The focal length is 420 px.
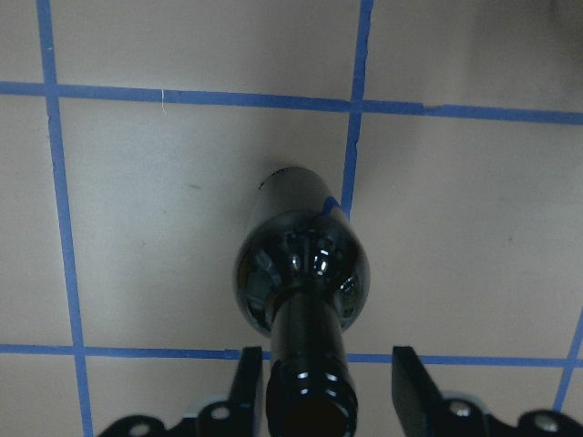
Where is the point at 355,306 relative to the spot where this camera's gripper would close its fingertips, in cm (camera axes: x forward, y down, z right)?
(4.7, -1.5, 1.8)

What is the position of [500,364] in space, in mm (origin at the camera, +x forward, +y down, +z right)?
(419, 147, 204)

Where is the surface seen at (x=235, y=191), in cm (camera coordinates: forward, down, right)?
(35.7, -2.2, -5.1)

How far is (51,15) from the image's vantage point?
0.31 meters

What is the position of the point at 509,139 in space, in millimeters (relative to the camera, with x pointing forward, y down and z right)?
(351, -65, 179)

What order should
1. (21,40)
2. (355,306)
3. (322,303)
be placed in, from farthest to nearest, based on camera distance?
(21,40), (355,306), (322,303)

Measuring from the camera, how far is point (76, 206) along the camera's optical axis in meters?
0.36

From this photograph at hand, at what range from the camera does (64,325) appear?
0.39m

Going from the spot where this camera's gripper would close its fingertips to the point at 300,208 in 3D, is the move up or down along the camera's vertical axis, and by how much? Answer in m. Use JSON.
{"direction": "up", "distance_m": 0.063}

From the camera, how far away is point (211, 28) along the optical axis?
31.9 cm

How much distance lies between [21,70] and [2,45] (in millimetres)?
22

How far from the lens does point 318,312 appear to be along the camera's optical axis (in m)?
0.17

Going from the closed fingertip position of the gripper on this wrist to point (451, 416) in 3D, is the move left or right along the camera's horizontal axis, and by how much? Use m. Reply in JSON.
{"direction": "right", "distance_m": 0.028}

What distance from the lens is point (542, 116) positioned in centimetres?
34.6

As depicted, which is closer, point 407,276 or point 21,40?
point 21,40

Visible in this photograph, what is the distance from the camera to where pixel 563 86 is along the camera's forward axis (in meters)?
0.34

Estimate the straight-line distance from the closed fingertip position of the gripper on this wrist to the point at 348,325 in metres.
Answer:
0.05

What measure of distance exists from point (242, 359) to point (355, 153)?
0.779 ft

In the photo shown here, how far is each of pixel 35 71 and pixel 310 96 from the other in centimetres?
21.3

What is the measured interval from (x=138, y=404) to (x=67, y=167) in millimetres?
241

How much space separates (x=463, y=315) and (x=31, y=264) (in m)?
0.40

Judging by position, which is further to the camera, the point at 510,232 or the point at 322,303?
the point at 510,232

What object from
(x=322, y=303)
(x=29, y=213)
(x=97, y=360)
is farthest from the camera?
(x=97, y=360)

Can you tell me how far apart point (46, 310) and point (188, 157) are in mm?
198

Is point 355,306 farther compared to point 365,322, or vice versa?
point 365,322

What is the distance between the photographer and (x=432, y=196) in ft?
1.19

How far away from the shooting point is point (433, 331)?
405 millimetres
